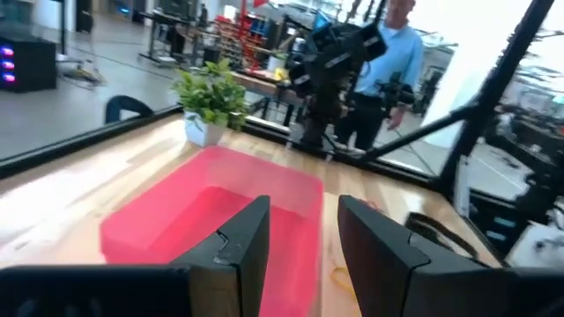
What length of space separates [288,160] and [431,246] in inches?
23.91

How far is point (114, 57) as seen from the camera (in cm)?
490.3

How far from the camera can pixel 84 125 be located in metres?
2.664

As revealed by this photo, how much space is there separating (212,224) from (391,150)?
0.533 metres

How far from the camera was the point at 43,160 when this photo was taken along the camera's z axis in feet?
1.308

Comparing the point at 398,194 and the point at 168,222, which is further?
the point at 398,194

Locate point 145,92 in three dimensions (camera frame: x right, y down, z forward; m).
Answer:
(-1.932, -0.970, 3.972)

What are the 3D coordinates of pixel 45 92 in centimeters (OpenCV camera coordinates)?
(-267.5, -77.7, 316.3)

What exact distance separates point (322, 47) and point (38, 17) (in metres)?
5.265

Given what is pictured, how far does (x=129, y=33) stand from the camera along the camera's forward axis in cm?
515.1

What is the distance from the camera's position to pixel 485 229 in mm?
718

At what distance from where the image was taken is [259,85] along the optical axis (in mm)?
1799

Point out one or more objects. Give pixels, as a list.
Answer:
- person [397,61]

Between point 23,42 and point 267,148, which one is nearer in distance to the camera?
point 267,148

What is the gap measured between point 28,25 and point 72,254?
15.265ft

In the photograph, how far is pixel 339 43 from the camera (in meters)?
0.565

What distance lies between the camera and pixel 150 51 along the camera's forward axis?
16.745ft

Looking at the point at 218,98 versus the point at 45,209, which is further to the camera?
the point at 218,98
